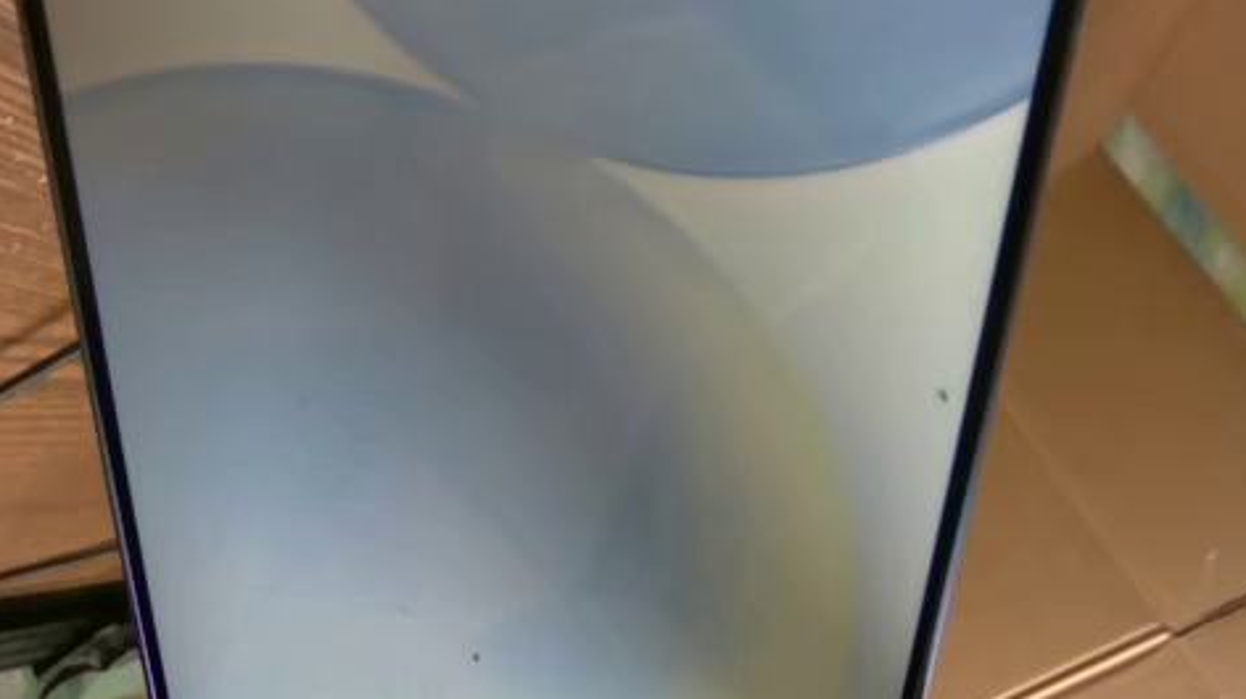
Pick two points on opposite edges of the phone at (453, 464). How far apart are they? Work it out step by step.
Physical size ≈ 7.6 cm
Edges: (109, 464), (972, 464)
Size in pixels = 972 − 109 = 863 px
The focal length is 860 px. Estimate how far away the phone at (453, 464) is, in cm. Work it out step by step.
Depth = focal length × physical size ÷ size in pixels = 860 × 7.6 ÷ 863 = 7.6 cm
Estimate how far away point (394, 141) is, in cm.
6.6
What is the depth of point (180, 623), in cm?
8.0
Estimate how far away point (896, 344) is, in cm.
7.2
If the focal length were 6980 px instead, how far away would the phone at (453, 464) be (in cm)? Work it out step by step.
Depth = focal length × physical size ÷ size in pixels = 6980 × 7.6 ÷ 863 = 61.5 cm
